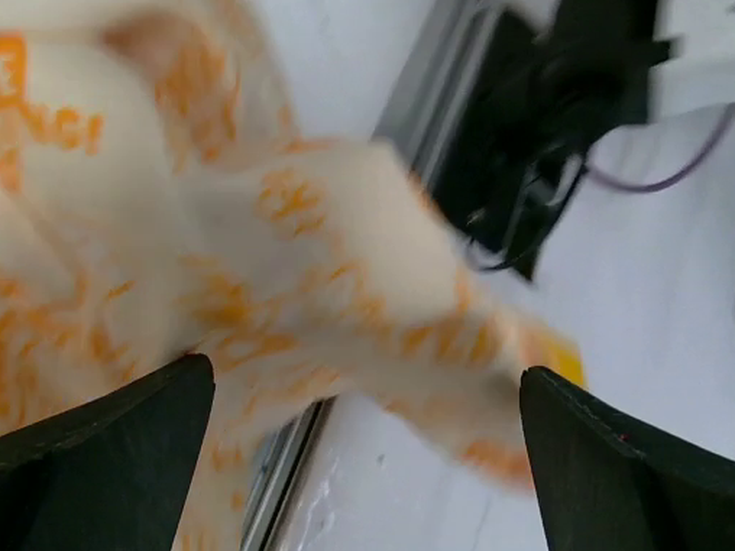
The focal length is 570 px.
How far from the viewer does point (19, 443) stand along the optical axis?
0.09 m

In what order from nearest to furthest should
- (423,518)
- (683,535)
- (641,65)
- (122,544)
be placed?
1. (683,535)
2. (122,544)
3. (641,65)
4. (423,518)

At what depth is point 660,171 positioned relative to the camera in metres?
0.56

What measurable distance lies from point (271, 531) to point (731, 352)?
518 mm

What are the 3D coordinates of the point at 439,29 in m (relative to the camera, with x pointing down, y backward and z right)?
(-0.188, -0.443, 0.055)

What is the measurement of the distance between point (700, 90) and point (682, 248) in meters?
0.29

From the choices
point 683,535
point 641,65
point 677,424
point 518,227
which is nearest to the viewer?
point 683,535

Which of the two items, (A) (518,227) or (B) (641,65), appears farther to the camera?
(A) (518,227)

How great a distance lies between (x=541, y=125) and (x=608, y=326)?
209 mm

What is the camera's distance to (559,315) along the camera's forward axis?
0.47 meters

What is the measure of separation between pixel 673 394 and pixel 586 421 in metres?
0.51

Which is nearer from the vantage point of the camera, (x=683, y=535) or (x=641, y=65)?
(x=683, y=535)

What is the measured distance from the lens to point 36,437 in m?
0.09

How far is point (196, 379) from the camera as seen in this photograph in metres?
0.14

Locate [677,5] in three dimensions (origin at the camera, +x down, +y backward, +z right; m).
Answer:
(-0.149, -0.313, 0.171)

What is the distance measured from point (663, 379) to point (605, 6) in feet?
1.16

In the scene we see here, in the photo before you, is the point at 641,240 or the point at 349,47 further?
the point at 641,240

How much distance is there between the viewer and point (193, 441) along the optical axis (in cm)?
13.6

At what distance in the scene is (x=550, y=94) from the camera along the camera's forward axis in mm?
354

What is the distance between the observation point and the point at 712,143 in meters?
0.61

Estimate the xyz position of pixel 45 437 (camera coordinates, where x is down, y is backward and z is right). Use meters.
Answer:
(0.026, -0.091, -0.052)

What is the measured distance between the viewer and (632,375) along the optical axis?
0.51 meters

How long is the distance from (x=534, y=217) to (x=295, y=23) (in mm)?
231
